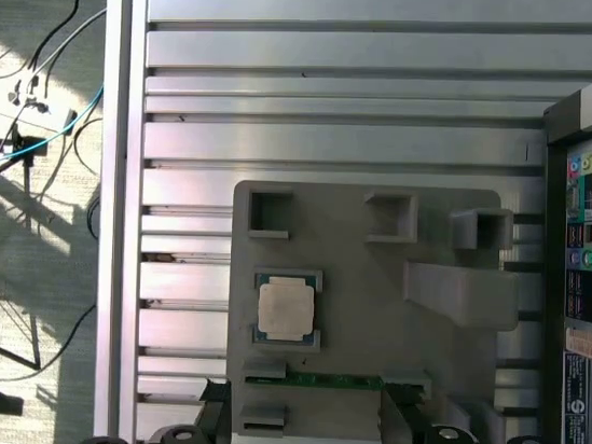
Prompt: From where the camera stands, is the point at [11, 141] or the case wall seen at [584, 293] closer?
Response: It's the case wall seen at [584, 293].

